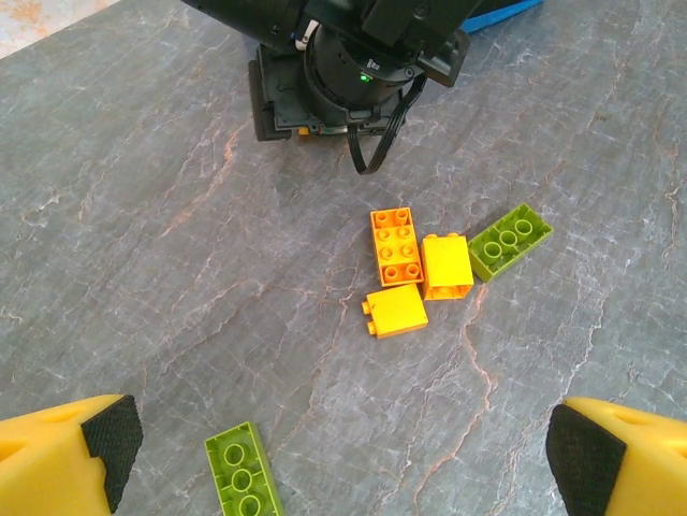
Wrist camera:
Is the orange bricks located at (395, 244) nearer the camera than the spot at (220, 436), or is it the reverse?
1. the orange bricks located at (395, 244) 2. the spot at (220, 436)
2.
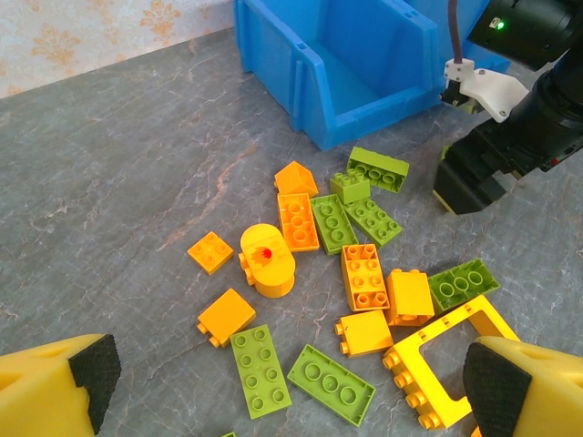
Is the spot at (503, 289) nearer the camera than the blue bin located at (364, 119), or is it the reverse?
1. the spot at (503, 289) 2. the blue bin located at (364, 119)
1.
